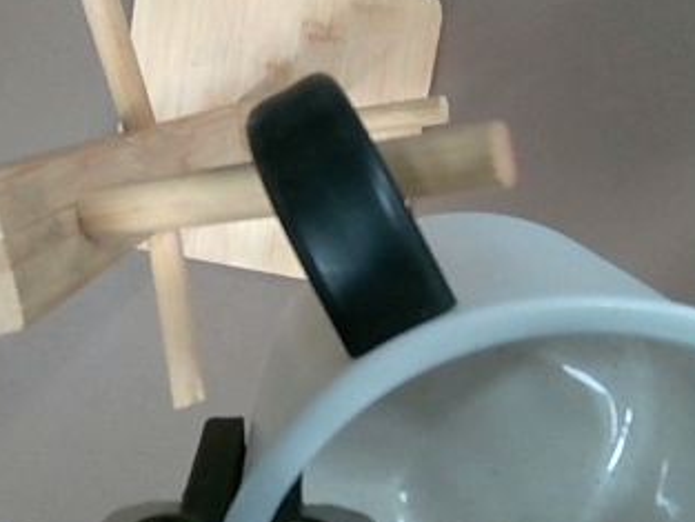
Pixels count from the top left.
The point at (294, 496) sits 130 mm from the camera.
Measured from the camera, the point at (376, 23) is 439 mm away.
The photo places the point at (398, 372) at a depth of 113 mm.
